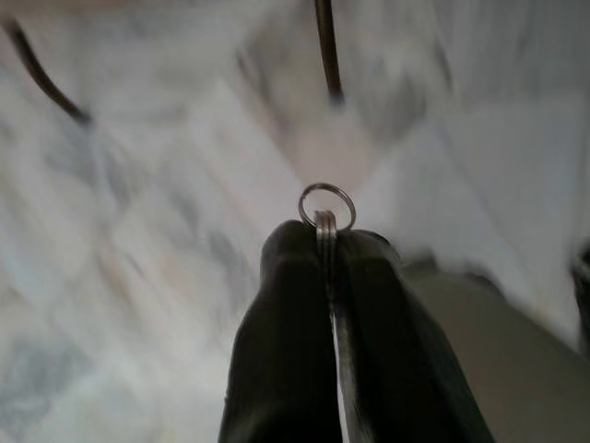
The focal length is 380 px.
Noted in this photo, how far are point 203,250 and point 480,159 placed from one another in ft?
1.642

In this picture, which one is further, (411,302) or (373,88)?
(373,88)

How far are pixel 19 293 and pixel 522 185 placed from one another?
99.3 cm

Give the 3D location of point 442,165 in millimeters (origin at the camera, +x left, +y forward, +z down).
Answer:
(-238, 611, -90)

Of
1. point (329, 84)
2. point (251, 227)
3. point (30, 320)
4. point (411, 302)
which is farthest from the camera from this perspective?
point (30, 320)

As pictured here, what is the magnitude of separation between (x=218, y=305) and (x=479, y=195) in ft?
1.601

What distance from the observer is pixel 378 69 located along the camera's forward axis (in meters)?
0.622

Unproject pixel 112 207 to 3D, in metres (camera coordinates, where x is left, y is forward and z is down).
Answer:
(0.359, 0.720, -0.026)

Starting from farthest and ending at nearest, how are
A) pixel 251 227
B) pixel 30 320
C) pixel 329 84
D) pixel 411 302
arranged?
pixel 30 320 > pixel 251 227 > pixel 329 84 > pixel 411 302

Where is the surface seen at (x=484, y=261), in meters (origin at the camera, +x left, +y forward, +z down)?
(-0.305, 0.607, 0.067)

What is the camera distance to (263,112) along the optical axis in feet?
2.155

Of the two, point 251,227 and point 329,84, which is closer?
point 329,84

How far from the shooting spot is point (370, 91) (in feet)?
2.052

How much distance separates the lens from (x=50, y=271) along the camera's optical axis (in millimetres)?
770

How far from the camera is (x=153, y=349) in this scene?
2.345ft

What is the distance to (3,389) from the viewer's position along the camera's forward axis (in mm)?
808

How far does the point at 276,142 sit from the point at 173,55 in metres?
0.267

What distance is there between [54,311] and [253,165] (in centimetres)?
52.3

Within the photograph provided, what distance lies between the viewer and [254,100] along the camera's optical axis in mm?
659

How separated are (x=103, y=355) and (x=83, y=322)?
79 mm

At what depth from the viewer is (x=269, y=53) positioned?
25.59 inches

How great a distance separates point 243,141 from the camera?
665 mm

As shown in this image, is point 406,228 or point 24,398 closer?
point 406,228
